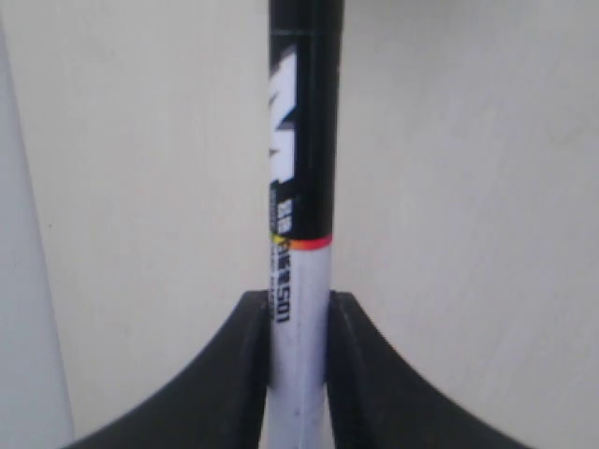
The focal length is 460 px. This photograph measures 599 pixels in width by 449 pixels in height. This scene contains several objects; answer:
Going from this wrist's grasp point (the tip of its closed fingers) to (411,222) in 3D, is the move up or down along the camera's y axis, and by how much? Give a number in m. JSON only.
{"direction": "up", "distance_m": 0.025}

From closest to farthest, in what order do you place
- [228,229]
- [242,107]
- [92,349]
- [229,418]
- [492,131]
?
1. [229,418]
2. [492,131]
3. [242,107]
4. [228,229]
5. [92,349]

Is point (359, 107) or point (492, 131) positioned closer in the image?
point (492, 131)

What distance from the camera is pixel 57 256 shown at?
0.321 meters

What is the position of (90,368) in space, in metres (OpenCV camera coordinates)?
(-0.158, 0.125, 0.354)

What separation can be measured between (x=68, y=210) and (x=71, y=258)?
39mm

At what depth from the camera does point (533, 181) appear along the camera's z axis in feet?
0.468

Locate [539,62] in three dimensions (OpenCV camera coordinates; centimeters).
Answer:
(6.8, -4.0, 13.1)

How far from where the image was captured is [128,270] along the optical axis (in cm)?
28.1

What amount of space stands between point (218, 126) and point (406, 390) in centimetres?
15.3

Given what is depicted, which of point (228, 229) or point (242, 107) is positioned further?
point (228, 229)

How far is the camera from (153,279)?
0.270m

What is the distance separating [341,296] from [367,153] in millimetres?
71

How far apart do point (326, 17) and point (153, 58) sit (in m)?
0.147

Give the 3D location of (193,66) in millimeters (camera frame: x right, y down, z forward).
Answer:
(-45, -59, 199)

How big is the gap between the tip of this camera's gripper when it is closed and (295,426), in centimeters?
2.3

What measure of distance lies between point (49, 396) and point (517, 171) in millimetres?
391

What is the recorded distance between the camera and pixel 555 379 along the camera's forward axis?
6.34 inches

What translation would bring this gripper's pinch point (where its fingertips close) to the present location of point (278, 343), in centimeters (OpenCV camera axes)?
(-0.6, 0.1, -1.1)

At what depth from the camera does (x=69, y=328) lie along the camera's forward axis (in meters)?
0.349

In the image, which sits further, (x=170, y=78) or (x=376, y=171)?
(x=170, y=78)

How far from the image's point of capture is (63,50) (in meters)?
0.242

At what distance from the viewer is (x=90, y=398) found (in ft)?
1.224

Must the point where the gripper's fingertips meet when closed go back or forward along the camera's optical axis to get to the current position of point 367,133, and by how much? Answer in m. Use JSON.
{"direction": "forward", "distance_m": 0.047}

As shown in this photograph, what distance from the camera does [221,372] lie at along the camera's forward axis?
78 mm

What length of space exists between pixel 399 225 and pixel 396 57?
0.060 metres

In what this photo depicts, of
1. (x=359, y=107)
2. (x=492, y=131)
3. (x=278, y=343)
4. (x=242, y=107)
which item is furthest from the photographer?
(x=242, y=107)
